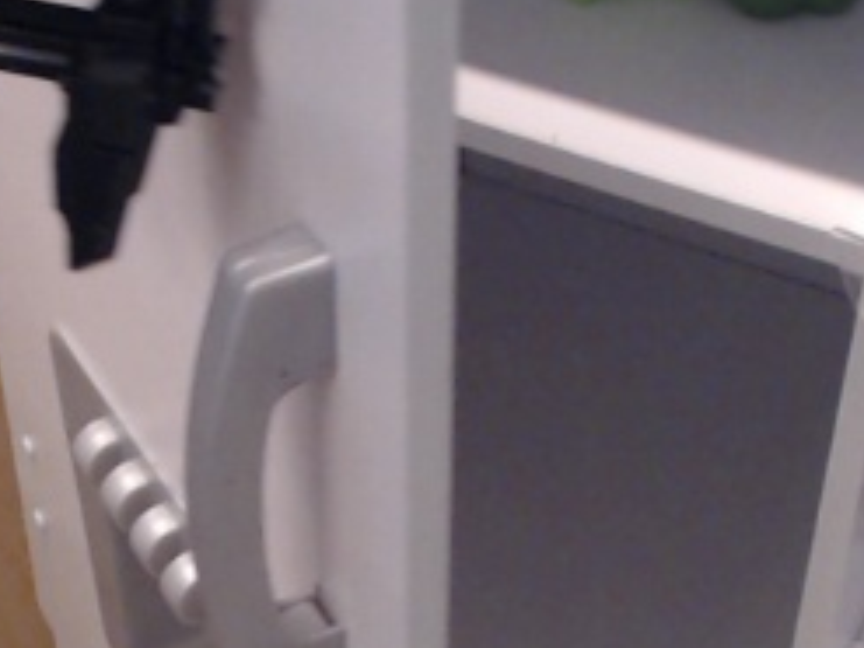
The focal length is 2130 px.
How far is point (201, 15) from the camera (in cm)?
37.2
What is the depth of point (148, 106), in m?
0.381
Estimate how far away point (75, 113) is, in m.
0.378
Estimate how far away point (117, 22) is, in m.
0.372
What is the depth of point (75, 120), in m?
0.380
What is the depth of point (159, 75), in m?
0.380
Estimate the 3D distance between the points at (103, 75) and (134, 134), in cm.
1.3
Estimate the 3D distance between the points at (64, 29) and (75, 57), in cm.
0.8
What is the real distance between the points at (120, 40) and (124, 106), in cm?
1.1
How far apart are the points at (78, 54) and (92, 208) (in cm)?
3.1
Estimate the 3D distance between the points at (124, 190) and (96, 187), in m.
0.005
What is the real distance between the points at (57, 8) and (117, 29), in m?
0.017
